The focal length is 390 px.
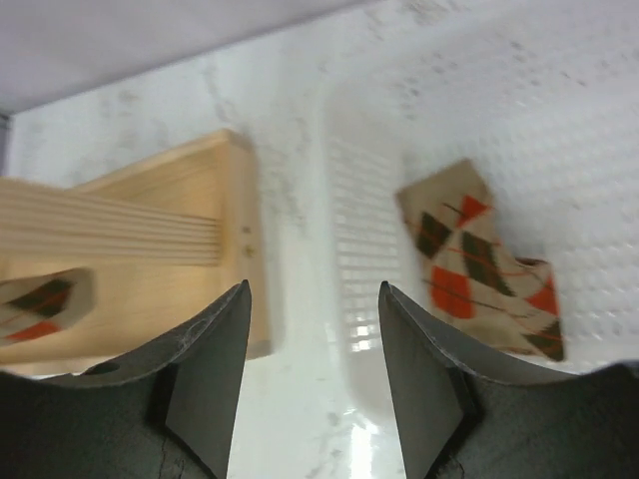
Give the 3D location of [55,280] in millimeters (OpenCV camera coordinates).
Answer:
(-207, 32, 304)

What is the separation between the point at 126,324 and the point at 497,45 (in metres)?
0.524

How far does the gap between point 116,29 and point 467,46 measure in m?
0.412

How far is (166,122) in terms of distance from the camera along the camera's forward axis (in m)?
0.526

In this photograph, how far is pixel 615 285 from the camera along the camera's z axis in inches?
11.13

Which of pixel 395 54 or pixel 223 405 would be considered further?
pixel 395 54

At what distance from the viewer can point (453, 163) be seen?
0.347 meters

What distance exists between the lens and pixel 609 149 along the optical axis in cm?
29.5

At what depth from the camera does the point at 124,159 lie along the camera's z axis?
555 millimetres

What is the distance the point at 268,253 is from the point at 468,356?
355 mm

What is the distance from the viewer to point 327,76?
420 mm

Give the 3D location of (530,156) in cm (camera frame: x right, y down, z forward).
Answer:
(17.6, -7.0, 32.0)

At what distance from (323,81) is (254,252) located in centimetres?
19.9

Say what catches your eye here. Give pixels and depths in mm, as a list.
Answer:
- white perforated basket (559, 150): 311 mm

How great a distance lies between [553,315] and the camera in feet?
0.874

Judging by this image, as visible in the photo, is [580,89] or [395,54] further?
[395,54]

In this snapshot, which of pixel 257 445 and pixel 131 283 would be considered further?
pixel 131 283

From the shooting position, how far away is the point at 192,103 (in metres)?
0.507
